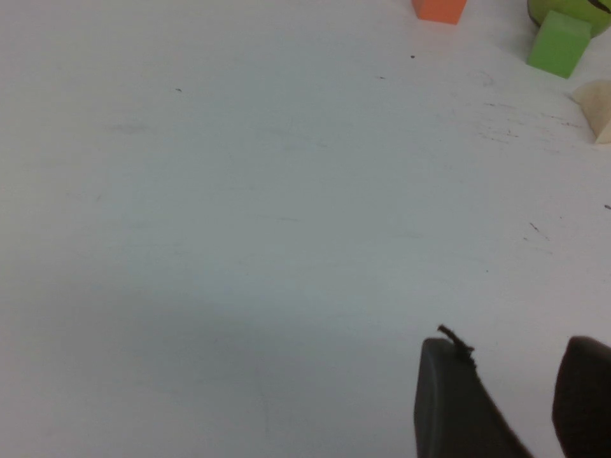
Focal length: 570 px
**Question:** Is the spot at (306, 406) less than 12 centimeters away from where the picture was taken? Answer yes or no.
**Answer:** no

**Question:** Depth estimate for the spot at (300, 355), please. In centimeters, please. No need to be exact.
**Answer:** Maybe 24 centimeters.

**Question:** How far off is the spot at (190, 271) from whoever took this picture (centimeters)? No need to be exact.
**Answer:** Looks like 26 centimeters.

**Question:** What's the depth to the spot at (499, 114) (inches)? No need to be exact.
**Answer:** Roughly 16 inches.

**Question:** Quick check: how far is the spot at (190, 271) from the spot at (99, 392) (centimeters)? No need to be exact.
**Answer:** 7 centimeters or so.

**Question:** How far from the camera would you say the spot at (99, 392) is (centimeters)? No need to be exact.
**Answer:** About 21 centimeters.

